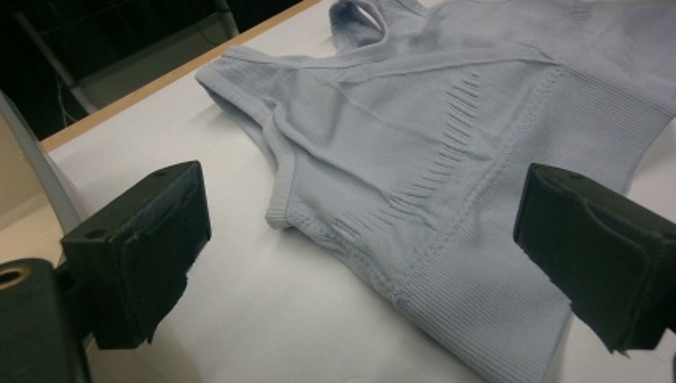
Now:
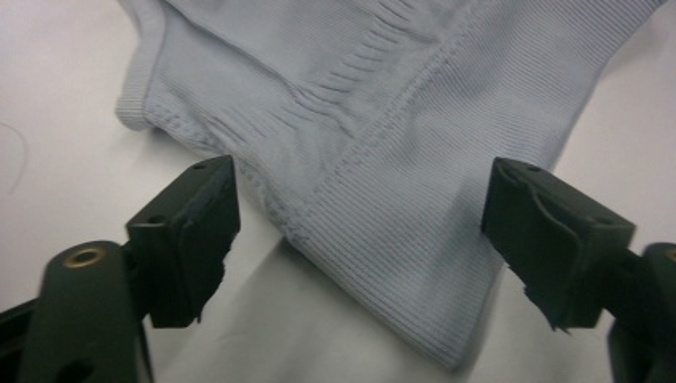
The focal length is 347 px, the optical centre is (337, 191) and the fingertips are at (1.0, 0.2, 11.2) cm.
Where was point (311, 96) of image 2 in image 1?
[400, 202]
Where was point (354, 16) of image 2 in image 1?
[426, 144]
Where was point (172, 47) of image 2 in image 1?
[302, 172]
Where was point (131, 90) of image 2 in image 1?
[277, 202]
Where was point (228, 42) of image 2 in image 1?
[339, 167]
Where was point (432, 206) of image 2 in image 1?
[500, 278]
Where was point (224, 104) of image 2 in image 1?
[342, 209]
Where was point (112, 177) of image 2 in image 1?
[257, 263]
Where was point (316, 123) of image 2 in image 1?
[406, 220]
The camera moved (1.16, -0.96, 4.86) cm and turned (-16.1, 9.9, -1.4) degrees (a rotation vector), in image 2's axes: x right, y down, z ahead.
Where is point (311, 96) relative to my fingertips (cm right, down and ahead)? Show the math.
Match in image 1: (400, 202)
Lens distortion: small
Corrected for the turn = (400, 202) rotated by (16.1, -9.9, 1.4) degrees = (341, 104)
Disparity in x = 341 − 311 = 30 px
Pixels from centre = 341 − 337 = 4 px
Depth = (focal length × move right − pixels from centre × move ahead) ÷ disparity = (347 × 1.16 − 4 × 4.86) ÷ 30 = (402.52 − 19.44) ÷ 30 = 383.08 ÷ 30 = 12.8 cm
Right of the camera = (x − centre x) × depth ÷ focal length = (311 − 337) × 12.8 ÷ 347 = -1.0 cm
Down from the camera = (y − centre y) × depth ÷ focal length = (96 − 191) × 12.8 ÷ 347 = -3.5 cm
From the fingertips = (right, down, depth) − fingertips = (-1.0, -3.5, 12.8) − (1.0, 0.2, 11.2) = (-2.0, -3.7, 1.6) cm
Between the fingers? no
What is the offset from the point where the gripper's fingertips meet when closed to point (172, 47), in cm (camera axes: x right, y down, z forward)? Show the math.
Match in image 1: (302, 172)
Lens distortion: small
Corrected for the turn = (302, 172) rotated by (16.1, -9.9, 1.4) degrees = (237, 65)
Disparity in x = 237 − 172 = 65 px
Pixels from centre = 237 − 337 = -100 px
Depth = (focal length × move right − pixels from centre × move ahead) ÷ disparity = (347 × 1.16 − (-100) × 4.86) ÷ 65 = (402.52 − (-486)) ÷ 65 = 888.52 ÷ 65 = 13.7 cm
Right of the camera = (x − centre x) × depth ÷ focal length = (172 − 337) × 13.7 ÷ 347 = -6.5 cm
Down from the camera = (y − centre y) × depth ÷ focal length = (47 − 191) × 13.7 ÷ 347 = -5.7 cm
From the fingertips = (right, down, depth) − fingertips = (-6.5, -5.7, 13.7) − (1.0, 0.2, 11.2) = (-7.5, -5.9, 2.5) cm
Between the fingers? no
